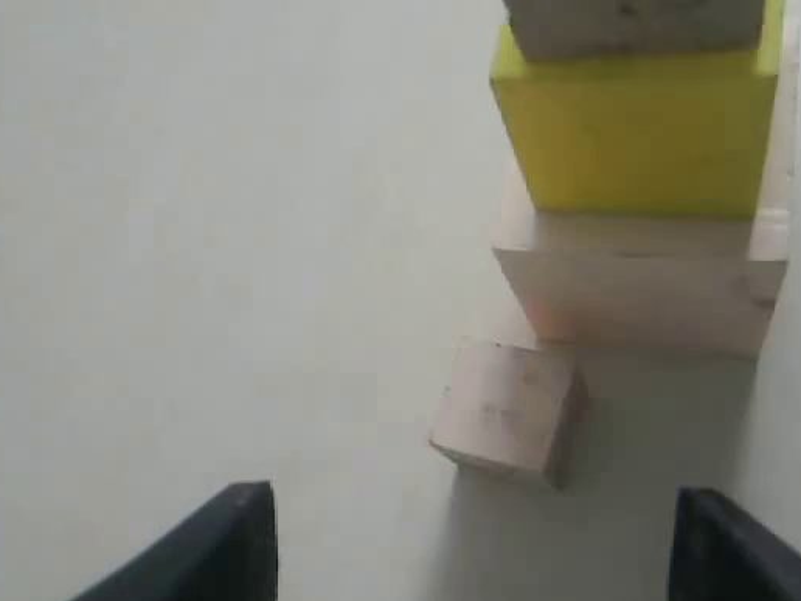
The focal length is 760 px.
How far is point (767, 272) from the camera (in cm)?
20.3
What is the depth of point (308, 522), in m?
0.286
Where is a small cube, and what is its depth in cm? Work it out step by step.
Position in the image: (513, 402)
Edge pixels: (445, 388), (571, 429)
Size in the image = sqrt((571 - 445)**2 + (429 - 388)**2) = 133 px
Real size ~ 4.3 cm
Distance = focal length * real size / size in the image = 760 * 4.3 / 133 = 24.6 cm
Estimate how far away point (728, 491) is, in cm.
25.4
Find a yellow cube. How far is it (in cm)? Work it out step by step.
Position in the image: (634, 132)
Edge pixels: (498, 100), (772, 109)
Size in the image = sqrt((772 - 498)**2 + (109 - 100)**2) = 274 px
Real size ~ 5.9 cm
Distance = focal length * real size / size in the image = 760 * 5.9 / 274 = 16.4 cm
